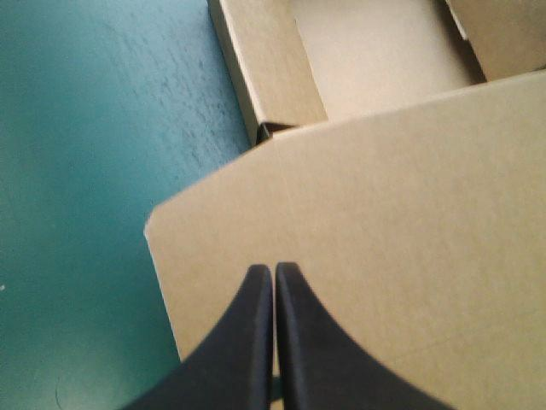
Distance, pixel 502,26 to pixel 158,356 (cm)? No need to be exact. 40 cm
Depth reading at pixel 502,26 (cm)? No need to be exact. 37 cm
whats closer to the camera pixel 489,27 or pixel 16,368 pixel 16,368
Depth reading at pixel 158,356 (cm)? No need to be exact. 33 cm
Tell me if pixel 25,309 is beyond 57 cm from the camera. Write 1 for yes and 0 for no. 0
Let me know the depth of pixel 483,32. (in cm) No need to be exact. 39 cm
